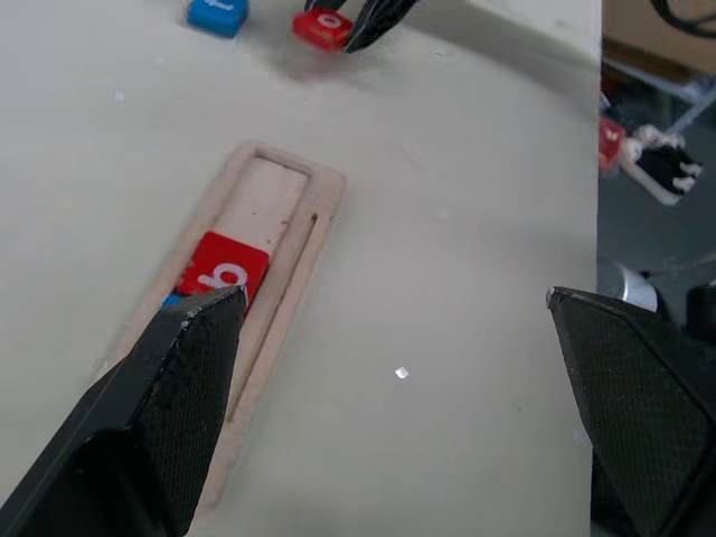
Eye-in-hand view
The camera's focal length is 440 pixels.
If I drew a straight line from the surface at (188,289) to the surface at (410,88), how long would it be? Reply in plain English.
The direct distance between the surface at (188,289) and the surface at (410,88) works out to 19.5 centimetres.

Nearer to camera: the surface at (257,472), or the surface at (656,507)? Reply in plain English.
Comparing the surface at (257,472) and the surface at (656,507), the smaller distance from the camera belongs to the surface at (656,507).

From the camera, how far is the surface at (403,112)? Reply in plain English.
The photo places the surface at (403,112) at a depth of 27.5 centimetres.

Need depth of the surface at (552,71) from the camera. Reply in plain English.
The surface at (552,71) lies at roughly 34.1 centimetres from the camera.

Tell me how far it is between the surface at (403,112) and the surface at (387,304). Reply in plain English.
The actual distance between the surface at (403,112) and the surface at (387,304) is close to 13.4 centimetres.

Compute the depth of the surface at (188,289) in camera coordinates. Reply in plain English.
The surface at (188,289) appears at a camera distance of 18.0 centimetres.

